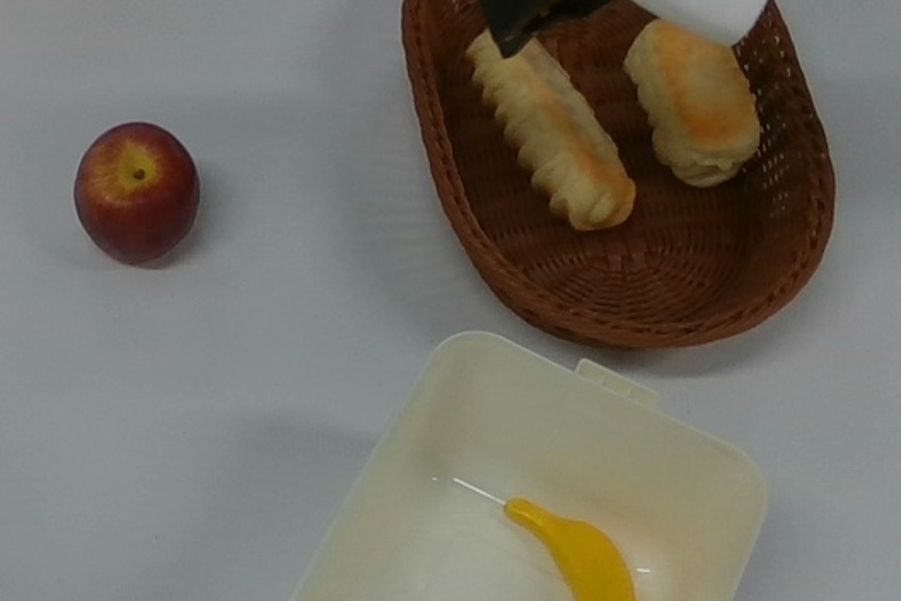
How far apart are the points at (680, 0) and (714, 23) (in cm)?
1.8
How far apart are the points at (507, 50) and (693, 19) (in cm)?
18.9
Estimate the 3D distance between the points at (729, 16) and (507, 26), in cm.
14.9
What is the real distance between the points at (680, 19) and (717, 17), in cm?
1.6
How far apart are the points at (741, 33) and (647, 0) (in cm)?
4.2
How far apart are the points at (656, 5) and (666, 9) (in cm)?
0.5
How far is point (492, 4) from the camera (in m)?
0.776
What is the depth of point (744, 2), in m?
0.640
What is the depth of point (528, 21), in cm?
78.3
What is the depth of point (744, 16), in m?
0.641
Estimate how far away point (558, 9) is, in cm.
77.3
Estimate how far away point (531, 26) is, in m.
0.783
